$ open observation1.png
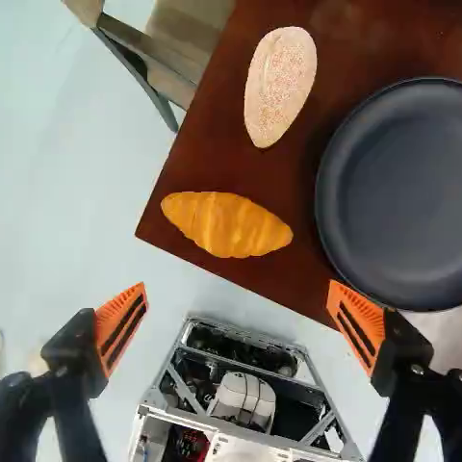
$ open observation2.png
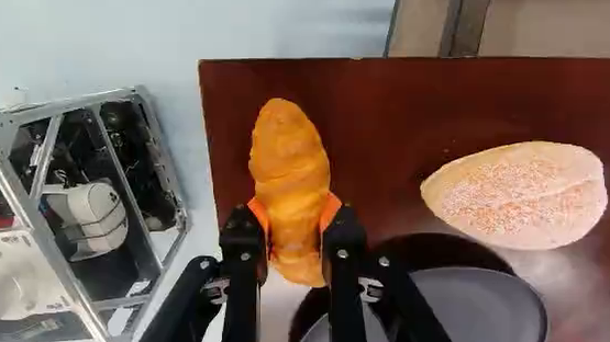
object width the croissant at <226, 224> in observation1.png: 6.7 centimeters
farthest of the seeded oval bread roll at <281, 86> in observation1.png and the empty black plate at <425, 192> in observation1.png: the empty black plate
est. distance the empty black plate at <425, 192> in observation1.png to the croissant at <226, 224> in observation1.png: 23.1 centimeters
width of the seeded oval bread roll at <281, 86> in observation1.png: 5.8 centimeters
